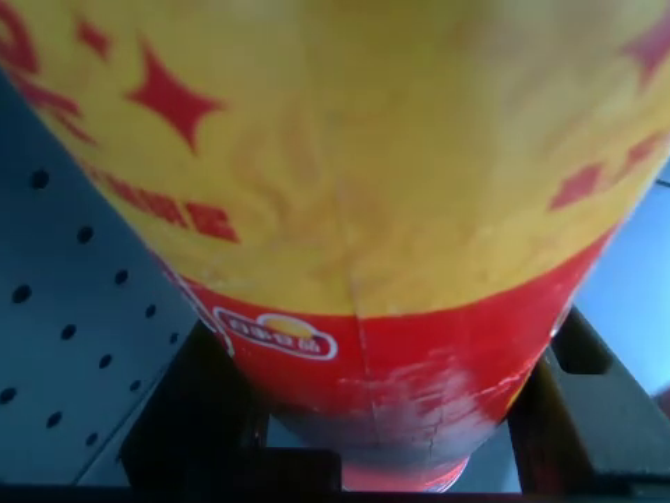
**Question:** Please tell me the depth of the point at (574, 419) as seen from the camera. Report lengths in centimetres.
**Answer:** The point at (574, 419) sits about 6.7 cm away.

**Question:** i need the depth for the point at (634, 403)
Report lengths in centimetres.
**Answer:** Somewhere near 7.0 cm.

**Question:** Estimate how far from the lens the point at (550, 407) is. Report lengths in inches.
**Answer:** Estimated at 2.9 in.

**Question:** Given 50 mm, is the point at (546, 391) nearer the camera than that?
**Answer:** No.

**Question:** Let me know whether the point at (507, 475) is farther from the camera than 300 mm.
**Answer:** No.

